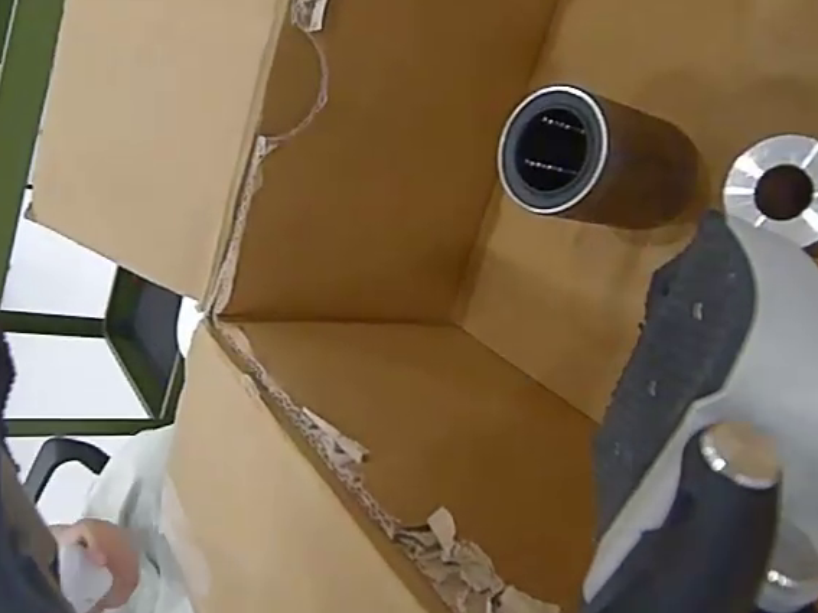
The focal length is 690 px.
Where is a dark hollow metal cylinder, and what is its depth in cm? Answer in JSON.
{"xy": [600, 147], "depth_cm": 25.2}
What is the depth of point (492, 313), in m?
0.377
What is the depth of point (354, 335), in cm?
33.7
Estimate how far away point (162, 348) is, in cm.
113.6
